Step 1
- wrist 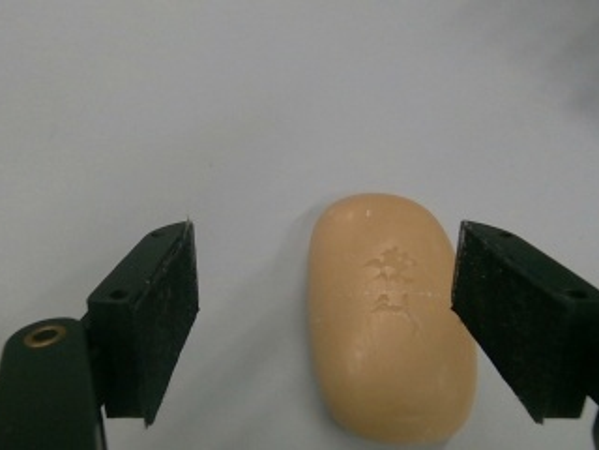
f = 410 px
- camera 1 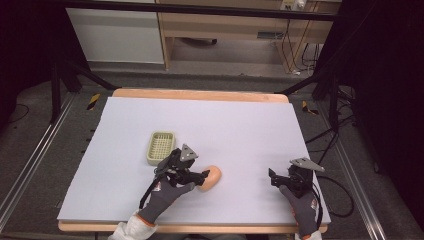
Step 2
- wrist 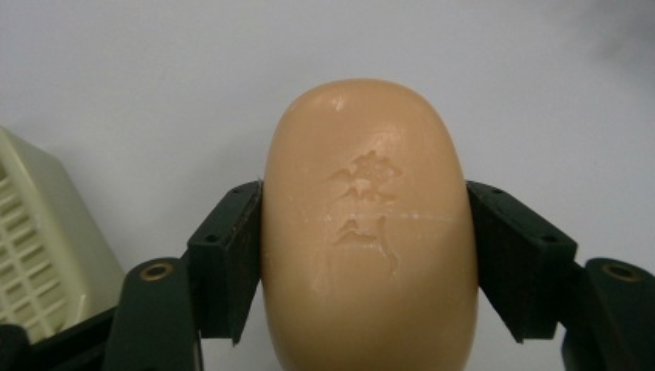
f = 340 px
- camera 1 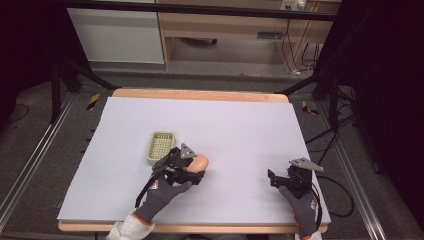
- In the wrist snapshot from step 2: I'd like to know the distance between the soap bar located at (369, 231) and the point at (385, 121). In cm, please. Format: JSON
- {"answer_cm": 2.9}
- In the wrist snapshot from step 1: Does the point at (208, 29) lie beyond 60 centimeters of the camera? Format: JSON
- {"answer": false}
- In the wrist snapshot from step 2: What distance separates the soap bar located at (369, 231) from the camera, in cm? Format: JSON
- {"answer_cm": 7.7}
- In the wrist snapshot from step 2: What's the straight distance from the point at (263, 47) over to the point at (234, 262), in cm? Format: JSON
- {"answer_cm": 17.6}
